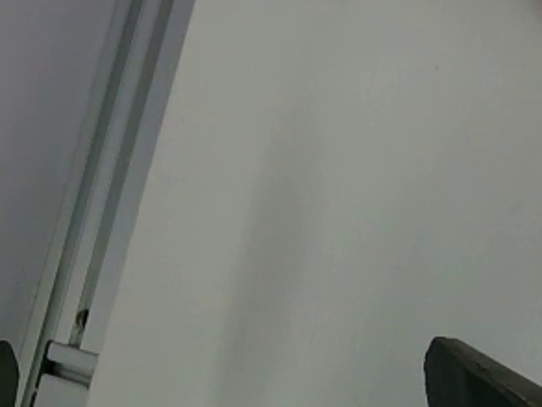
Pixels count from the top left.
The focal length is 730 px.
Query: Check: pixel (104, 167) nearer than 10 in to camera?
Result: No.
Query: What's the z-distance of pixel (160, 330) from the camera in inches?
Result: 14
Query: depth from camera for pixel (424, 174)
Give it in inches.
Result: 14
Query: Pixel (424, 174) and pixel (191, 21): distance in inches?
Result: 6
Query: How far does the camera sit from pixel (191, 21) in inches?
Result: 16
Query: Tell me how far it is between pixel (104, 167) and pixel (160, 330). Give it in inches.
Result: 4
Query: Please report the distance between the lens and pixel (370, 130). Give it in inches.
Result: 14
Query: Any idea how far pixel (241, 117) is from pixel (452, 148) in inches?
Result: 4
